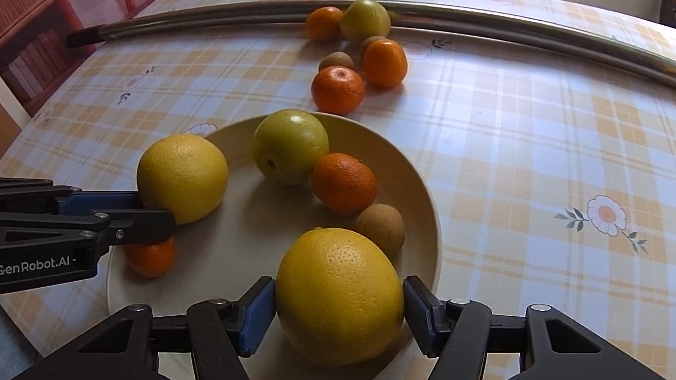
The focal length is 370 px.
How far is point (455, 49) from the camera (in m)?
0.312
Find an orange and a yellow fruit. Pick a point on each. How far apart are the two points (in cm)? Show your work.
Orange: at (344, 184), depth ≈ 20.0 cm
Yellow fruit: at (338, 293), depth ≈ 11.8 cm
Offset in the image plane ≈ 3.9 cm
Depth offset = 20.0 − 11.8 = 8.2 cm
Distance = √(offset in the image plane² + depth offset²) = √(3.9² + 8.2²) = 9.1 cm
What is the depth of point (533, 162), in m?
0.226
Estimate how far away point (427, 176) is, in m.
0.233
